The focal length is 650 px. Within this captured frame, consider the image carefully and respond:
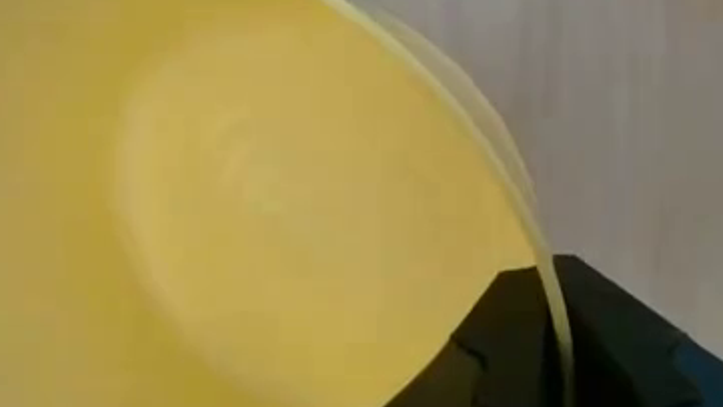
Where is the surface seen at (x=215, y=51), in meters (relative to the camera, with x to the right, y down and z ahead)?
(-0.027, -0.029, 0.127)

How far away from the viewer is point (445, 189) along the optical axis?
0.123 metres

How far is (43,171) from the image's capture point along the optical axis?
5.32 inches

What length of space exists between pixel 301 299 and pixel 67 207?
49 mm

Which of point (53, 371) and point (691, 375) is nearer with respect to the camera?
point (691, 375)

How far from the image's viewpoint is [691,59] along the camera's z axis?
0.196m

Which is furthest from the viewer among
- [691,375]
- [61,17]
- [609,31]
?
[609,31]

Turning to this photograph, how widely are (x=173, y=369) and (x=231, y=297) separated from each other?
0.062ft

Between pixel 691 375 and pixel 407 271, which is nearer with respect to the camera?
pixel 691 375

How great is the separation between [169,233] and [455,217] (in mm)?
62

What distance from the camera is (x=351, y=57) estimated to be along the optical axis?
4.70 inches

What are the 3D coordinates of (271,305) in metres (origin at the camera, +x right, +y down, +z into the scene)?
(-0.018, 0.021, 0.145)

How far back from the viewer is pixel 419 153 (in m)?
0.122

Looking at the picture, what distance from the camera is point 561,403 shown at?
0.082 meters

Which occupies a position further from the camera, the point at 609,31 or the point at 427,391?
the point at 609,31

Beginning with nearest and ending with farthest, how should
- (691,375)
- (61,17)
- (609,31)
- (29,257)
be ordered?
(691,375)
(61,17)
(29,257)
(609,31)

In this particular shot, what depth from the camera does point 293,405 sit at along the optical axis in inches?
5.83

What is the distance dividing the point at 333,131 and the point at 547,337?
64 mm

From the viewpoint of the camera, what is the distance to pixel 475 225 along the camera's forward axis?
12.3 centimetres

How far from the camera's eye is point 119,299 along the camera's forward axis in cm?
14.6

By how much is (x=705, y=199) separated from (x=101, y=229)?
0.578ft

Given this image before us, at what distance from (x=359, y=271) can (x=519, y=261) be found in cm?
3.4

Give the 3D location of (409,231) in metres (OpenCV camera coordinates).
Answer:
(0.010, 0.005, 0.130)
